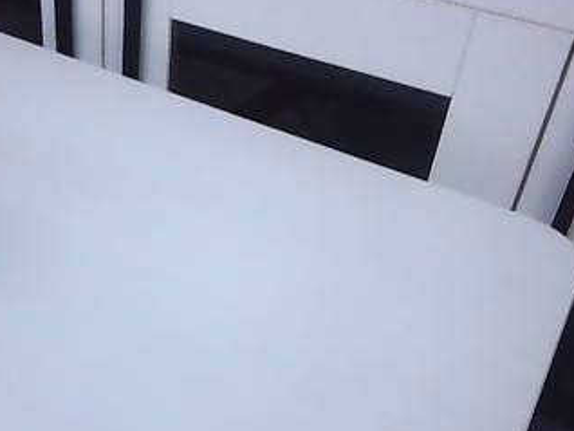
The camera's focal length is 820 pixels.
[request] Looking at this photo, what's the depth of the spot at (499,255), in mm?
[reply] It's 574 mm away.
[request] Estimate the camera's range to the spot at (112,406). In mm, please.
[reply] Approximately 403 mm.
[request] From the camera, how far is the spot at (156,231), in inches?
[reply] Approximately 21.2 in.
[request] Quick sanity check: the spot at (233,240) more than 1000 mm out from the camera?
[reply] No.
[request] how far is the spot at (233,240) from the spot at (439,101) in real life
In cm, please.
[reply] Roughly 23.0 cm in a straight line.
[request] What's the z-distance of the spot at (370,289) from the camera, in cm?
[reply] Around 51.9 cm.
